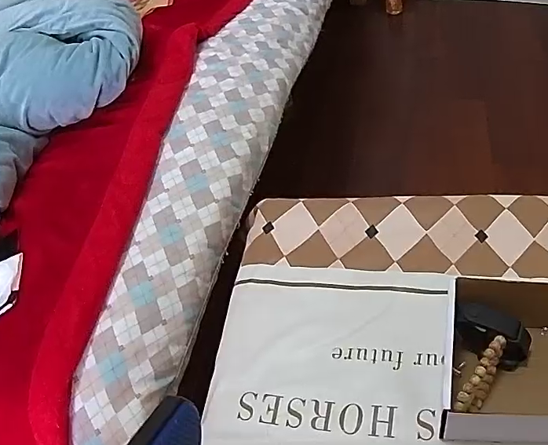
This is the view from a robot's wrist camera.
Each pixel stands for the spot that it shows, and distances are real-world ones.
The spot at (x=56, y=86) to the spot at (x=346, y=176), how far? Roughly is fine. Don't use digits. thirty-one inches
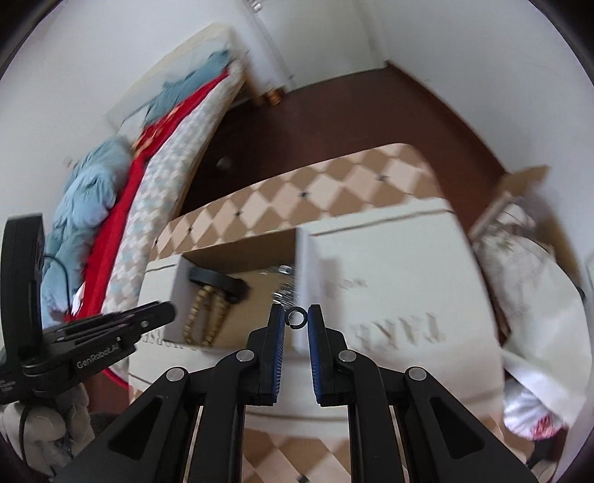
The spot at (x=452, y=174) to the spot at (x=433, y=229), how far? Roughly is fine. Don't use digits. thirty inches
